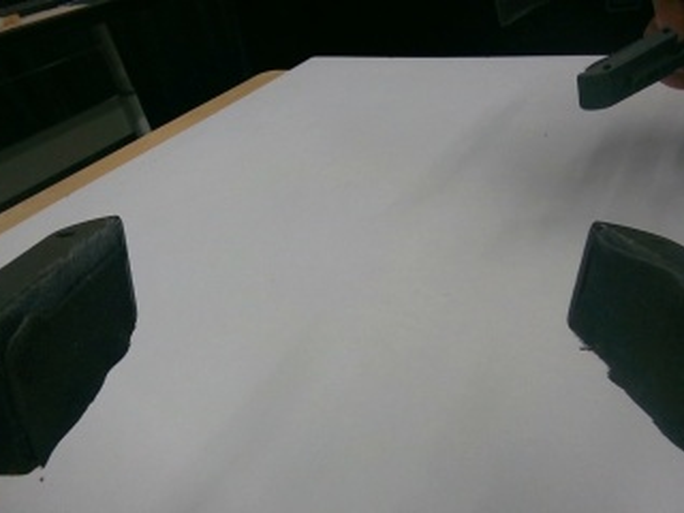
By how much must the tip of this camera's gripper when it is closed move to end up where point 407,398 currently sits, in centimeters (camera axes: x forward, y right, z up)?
(9.3, 2.4, -6.0)

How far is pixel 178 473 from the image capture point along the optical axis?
0.624 feet

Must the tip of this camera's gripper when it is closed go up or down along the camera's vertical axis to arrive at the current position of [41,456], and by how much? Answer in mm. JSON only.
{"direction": "down", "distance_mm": 27}

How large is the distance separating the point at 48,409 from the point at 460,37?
1.340m

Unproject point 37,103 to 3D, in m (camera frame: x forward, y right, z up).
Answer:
(1.735, -1.187, 0.595)

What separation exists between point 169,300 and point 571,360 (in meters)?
0.221

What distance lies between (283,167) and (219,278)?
148 millimetres

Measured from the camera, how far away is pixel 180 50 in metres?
2.274

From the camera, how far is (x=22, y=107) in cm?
167.6

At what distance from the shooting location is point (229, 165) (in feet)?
1.404

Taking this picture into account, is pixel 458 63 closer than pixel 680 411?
No

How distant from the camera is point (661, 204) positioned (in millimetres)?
291

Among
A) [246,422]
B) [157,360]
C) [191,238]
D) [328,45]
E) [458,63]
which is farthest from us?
[328,45]

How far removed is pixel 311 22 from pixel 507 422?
154.6 cm

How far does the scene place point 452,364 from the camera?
21.6cm

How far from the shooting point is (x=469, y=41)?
1206mm

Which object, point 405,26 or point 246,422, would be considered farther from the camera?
point 405,26

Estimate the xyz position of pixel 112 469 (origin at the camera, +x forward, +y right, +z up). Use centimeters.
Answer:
(19.5, -10.0, -9.2)

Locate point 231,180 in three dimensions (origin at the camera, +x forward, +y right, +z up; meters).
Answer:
(0.400, -0.096, 0.066)

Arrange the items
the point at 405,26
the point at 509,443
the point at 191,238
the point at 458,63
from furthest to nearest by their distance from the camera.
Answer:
the point at 405,26, the point at 458,63, the point at 191,238, the point at 509,443

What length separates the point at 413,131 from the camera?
0.426 meters

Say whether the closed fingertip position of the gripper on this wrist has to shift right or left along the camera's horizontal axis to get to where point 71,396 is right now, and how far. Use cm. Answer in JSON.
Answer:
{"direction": "left", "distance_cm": 4.7}

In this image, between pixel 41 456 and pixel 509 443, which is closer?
pixel 41 456

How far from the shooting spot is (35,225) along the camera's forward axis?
15.29 inches

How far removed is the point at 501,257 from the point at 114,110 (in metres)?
1.829

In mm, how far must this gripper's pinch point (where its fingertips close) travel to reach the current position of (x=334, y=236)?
200

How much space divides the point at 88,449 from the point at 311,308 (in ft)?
0.416
